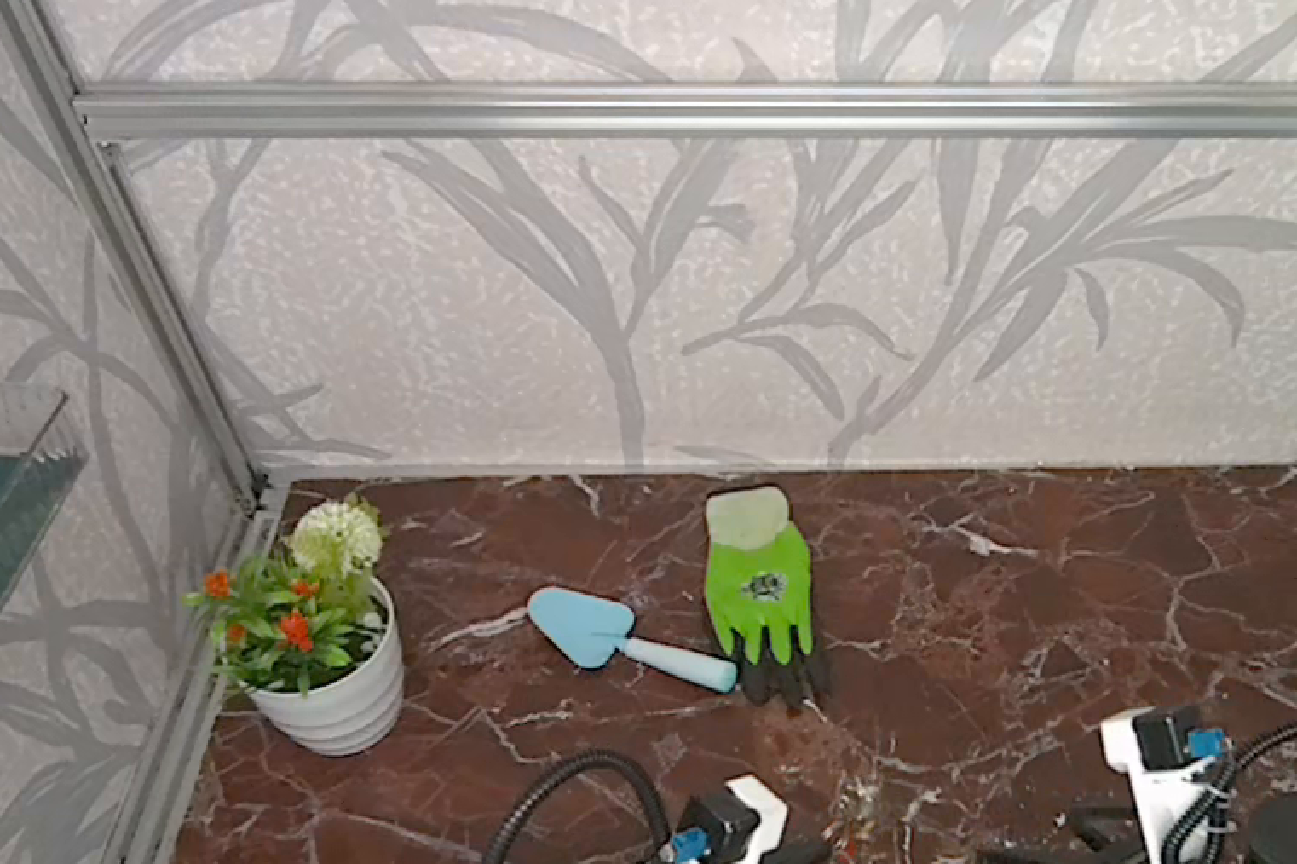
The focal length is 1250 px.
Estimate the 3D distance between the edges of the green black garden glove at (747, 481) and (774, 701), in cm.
23.4
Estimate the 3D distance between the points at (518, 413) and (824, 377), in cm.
29.8
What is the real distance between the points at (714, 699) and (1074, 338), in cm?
47.3
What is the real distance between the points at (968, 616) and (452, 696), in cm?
45.6
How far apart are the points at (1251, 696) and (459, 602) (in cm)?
70.5
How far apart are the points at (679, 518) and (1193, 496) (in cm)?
49.9
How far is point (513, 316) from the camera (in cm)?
113.2
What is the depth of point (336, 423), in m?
1.227
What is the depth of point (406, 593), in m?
1.142
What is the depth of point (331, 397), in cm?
120.2
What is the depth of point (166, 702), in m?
1.121
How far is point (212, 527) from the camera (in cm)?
123.0
